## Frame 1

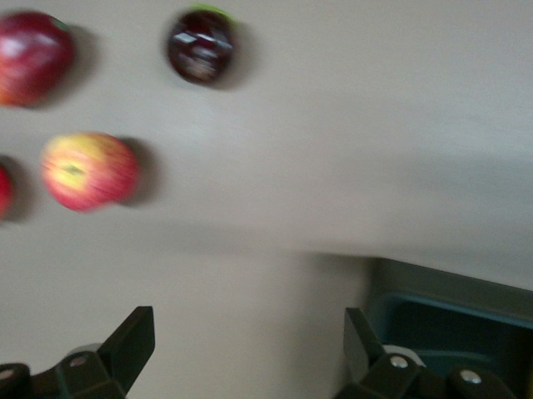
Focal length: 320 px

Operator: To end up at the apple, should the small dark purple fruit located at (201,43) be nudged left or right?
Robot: left
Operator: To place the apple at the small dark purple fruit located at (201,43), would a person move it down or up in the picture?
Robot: up
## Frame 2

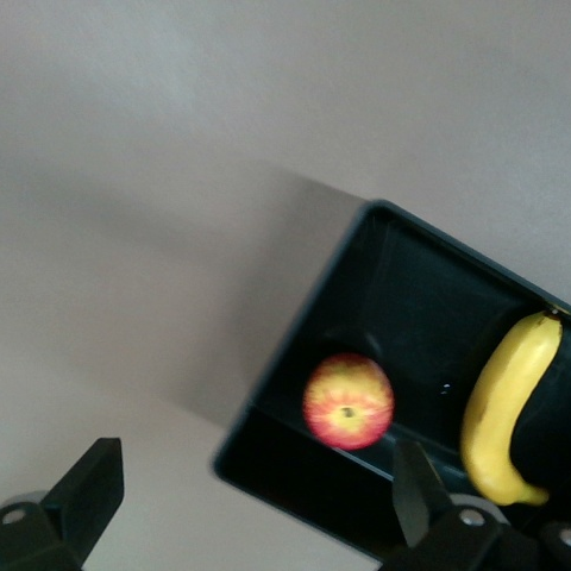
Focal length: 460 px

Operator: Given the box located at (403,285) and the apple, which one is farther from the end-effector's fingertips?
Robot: box
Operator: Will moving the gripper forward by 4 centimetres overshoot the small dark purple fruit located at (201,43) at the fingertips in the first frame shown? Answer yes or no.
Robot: No
